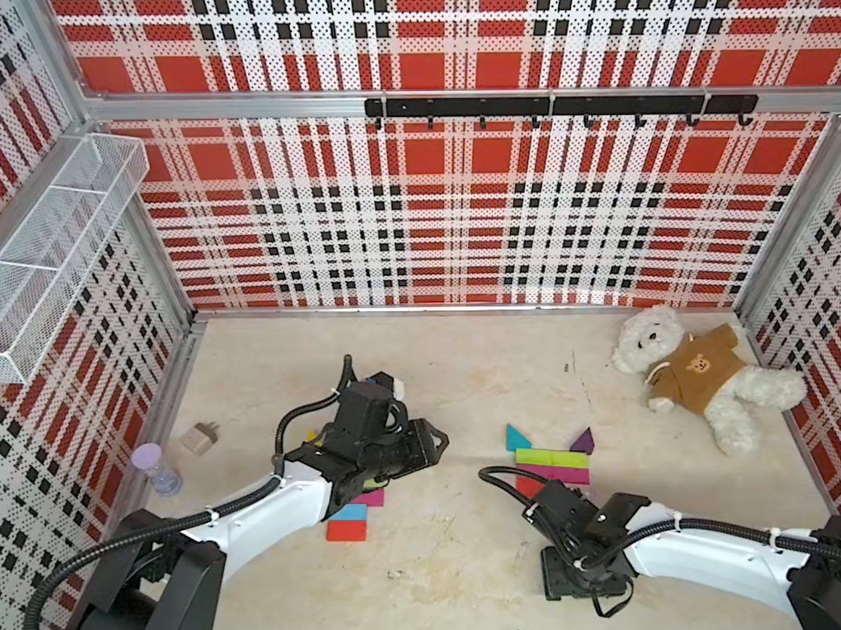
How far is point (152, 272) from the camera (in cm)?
113.9
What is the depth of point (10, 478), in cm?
77.5
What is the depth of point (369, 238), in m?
1.153
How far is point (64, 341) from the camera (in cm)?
89.8
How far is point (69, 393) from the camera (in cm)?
90.0
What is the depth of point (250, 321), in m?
1.251
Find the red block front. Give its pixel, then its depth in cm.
(335, 531), 92.8 cm
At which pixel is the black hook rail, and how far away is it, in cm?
(376, 109), 89.9 cm
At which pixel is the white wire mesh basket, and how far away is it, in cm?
(2, 326), 70.2 cm
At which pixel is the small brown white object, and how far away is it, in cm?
(200, 438), 101.3 cm
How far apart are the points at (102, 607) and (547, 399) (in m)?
0.791
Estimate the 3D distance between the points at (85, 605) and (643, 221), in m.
1.053
